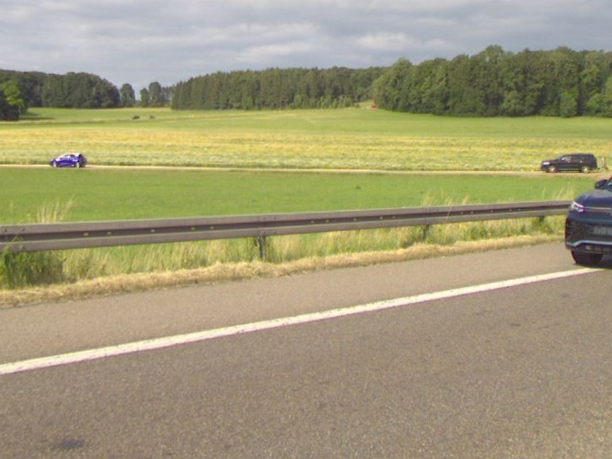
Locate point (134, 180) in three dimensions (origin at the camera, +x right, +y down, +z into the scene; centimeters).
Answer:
(-1463, -400, 6987)

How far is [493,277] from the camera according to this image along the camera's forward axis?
37.1 ft

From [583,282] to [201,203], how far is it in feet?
124

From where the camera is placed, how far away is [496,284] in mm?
10733

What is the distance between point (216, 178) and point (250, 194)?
18966 mm

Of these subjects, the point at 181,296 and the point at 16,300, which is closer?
the point at 16,300

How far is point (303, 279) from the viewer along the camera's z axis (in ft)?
35.4

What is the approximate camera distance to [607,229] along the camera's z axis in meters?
12.4

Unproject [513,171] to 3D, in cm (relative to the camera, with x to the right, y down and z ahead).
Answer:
(1937, -550, 8202)

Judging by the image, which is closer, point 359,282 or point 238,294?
point 238,294

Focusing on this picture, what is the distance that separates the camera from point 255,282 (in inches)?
409

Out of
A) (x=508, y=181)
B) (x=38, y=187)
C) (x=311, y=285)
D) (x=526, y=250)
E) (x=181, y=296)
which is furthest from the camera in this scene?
(x=508, y=181)

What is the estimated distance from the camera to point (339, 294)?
31.7 ft

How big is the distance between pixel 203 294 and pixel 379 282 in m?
2.35

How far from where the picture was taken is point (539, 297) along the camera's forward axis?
32.2 ft

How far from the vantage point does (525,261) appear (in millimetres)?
13042

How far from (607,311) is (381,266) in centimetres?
386

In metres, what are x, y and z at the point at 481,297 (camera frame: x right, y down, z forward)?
(1.91, 0.71, 9.66)

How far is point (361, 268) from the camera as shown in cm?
1194

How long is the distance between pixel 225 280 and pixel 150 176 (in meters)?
69.2

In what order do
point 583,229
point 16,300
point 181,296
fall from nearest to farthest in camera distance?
point 16,300 < point 181,296 < point 583,229

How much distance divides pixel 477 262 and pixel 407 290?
3.35 meters
